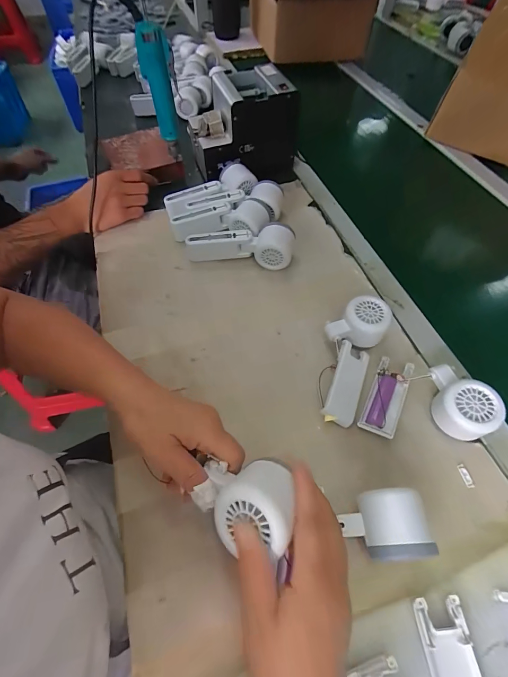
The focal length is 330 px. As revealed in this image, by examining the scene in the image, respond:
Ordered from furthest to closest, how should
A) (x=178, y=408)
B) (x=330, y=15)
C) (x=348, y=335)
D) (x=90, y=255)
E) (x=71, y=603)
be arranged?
(x=330, y=15)
(x=90, y=255)
(x=348, y=335)
(x=178, y=408)
(x=71, y=603)

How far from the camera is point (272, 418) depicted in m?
0.40

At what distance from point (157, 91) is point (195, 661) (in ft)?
2.42

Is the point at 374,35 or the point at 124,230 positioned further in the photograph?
the point at 374,35

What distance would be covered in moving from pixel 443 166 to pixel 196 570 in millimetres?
890

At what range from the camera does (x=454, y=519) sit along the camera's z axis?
1.145 ft

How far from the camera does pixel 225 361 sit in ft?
1.47

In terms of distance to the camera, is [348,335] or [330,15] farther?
[330,15]

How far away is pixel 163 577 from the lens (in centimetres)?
31.8

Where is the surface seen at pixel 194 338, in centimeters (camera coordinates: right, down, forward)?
(-8.4, -0.2, 45.6)

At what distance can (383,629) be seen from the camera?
11.86 inches

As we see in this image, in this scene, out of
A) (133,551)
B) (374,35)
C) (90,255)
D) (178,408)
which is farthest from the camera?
(374,35)

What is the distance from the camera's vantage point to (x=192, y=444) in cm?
27.0

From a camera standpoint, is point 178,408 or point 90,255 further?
point 90,255

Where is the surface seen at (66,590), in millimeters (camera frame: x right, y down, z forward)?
(-117, 155, 206)

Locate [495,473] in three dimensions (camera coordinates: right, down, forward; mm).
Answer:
(261, 145, 371)

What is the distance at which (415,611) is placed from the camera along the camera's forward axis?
0.30 metres

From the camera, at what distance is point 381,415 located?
386mm

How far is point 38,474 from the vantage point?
23.9cm

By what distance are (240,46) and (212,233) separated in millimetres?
829

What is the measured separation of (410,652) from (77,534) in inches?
11.39

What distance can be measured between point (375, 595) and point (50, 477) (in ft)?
0.98

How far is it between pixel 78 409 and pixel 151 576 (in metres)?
0.82
